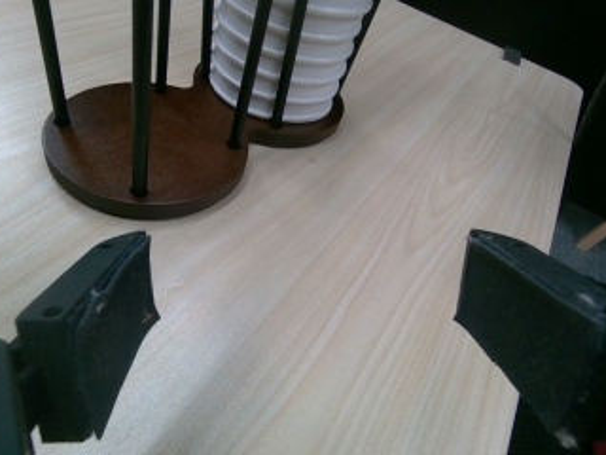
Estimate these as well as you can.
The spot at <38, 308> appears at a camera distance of 0.063 meters.
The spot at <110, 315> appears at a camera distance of 0.074 meters.
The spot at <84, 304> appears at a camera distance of 0.066 meters.
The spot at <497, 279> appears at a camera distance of 0.085 meters.
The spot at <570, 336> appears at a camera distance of 0.069 meters.
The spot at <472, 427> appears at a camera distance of 0.174 meters.
